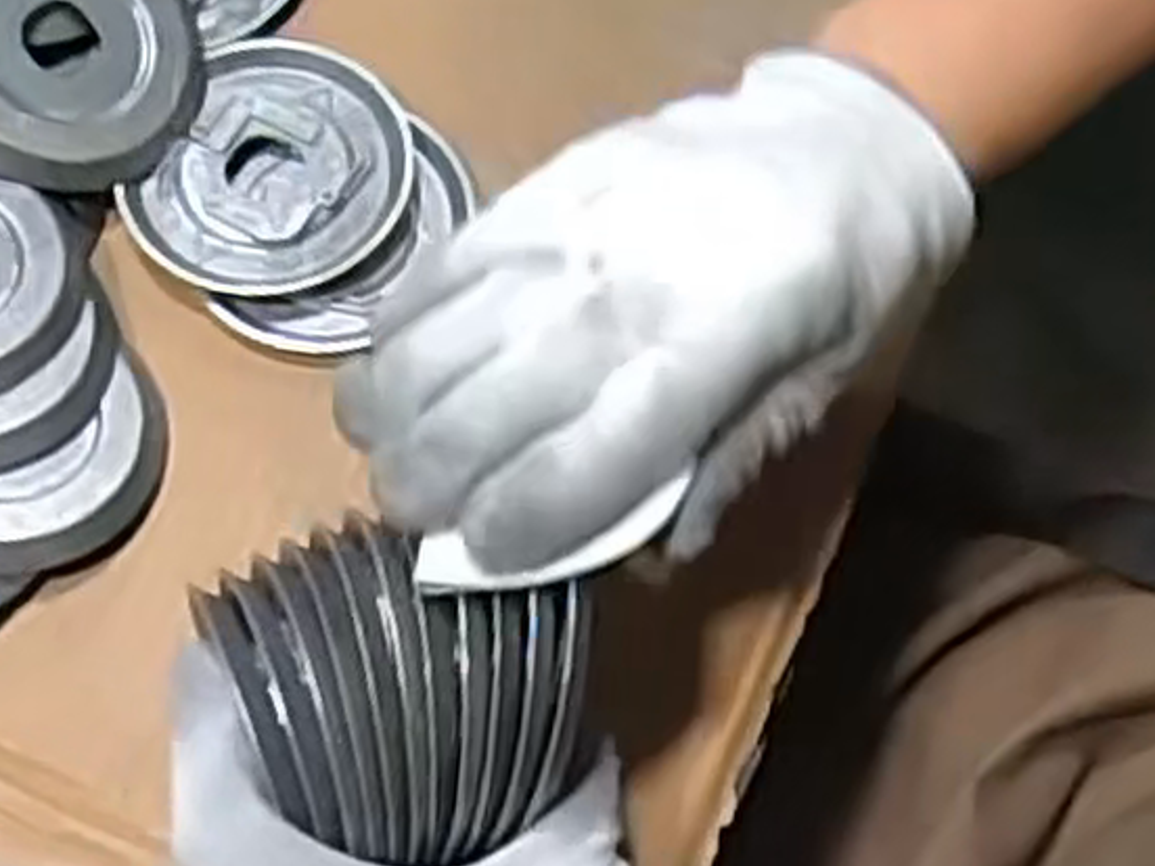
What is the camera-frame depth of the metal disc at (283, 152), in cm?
47.2
